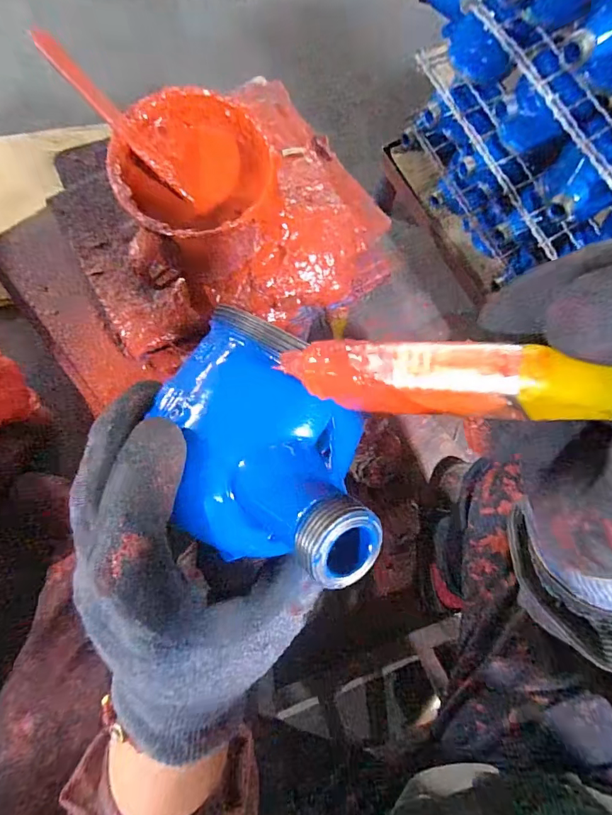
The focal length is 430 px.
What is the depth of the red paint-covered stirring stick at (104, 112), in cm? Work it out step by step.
Edge pixels: (34, 29), (187, 201)
Physical size ≈ 19.0 cm
Size in pixels = √((187 - 34)² + (201 - 29)²) = 230 px
Depth = focal length × physical size / size in pixels = 430 × 19.0 / 230 = 35.5 cm
